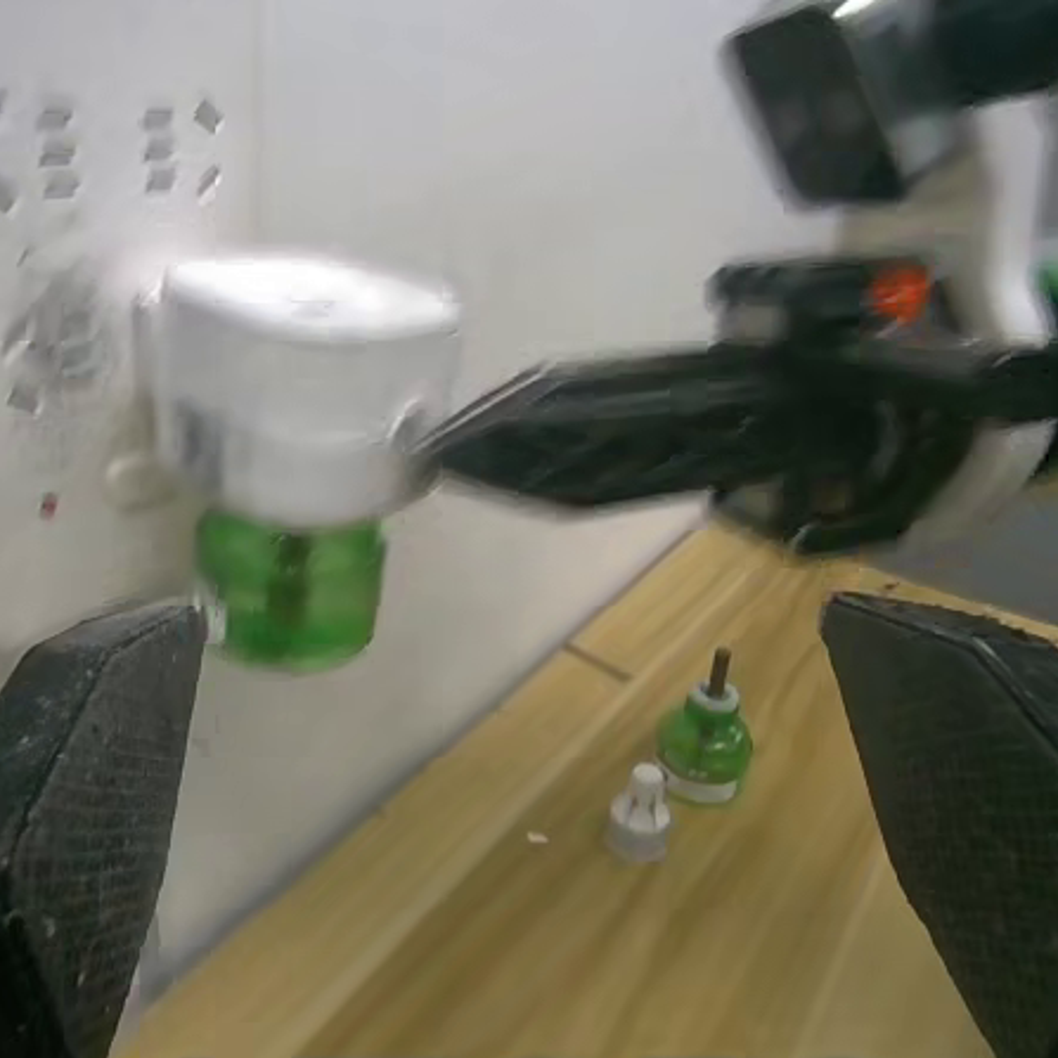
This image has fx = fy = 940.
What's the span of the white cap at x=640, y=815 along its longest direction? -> Around 0.041 m
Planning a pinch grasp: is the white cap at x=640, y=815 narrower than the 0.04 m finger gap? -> Yep
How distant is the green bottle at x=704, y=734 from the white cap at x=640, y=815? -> Around 0.051 m
